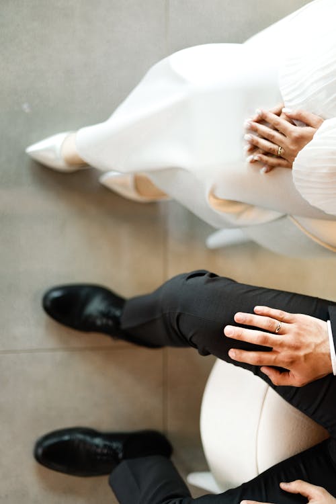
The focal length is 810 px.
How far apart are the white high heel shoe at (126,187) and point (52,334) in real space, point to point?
36 cm
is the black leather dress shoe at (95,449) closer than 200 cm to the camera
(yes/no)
yes
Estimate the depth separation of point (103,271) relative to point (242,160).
47 cm
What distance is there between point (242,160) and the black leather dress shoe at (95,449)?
75 cm
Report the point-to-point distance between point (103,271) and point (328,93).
75 cm
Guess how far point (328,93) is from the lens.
120 cm
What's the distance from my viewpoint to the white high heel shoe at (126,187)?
172 cm
